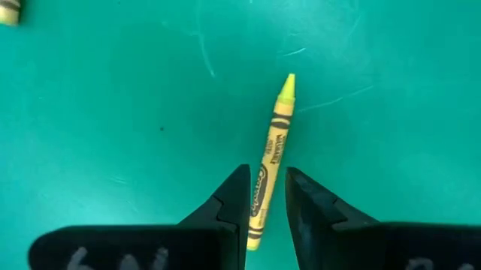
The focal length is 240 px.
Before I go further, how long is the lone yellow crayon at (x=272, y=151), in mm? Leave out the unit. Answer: 91
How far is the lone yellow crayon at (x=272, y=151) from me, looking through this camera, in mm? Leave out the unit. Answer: 113
